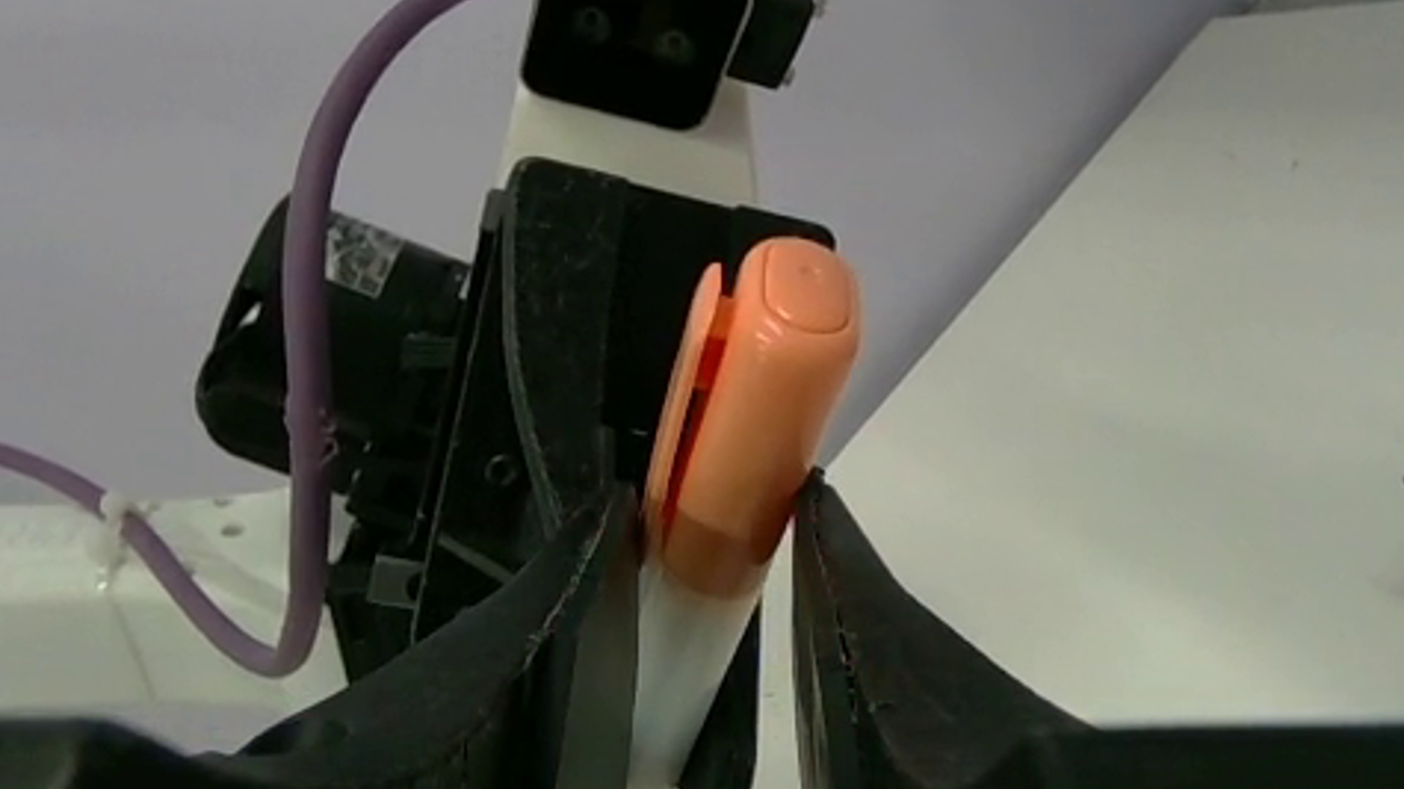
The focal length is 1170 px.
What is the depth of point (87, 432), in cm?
62.6
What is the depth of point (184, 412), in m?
0.64
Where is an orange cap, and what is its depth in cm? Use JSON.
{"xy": [767, 356], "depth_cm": 12.7}
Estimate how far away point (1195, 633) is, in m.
0.48
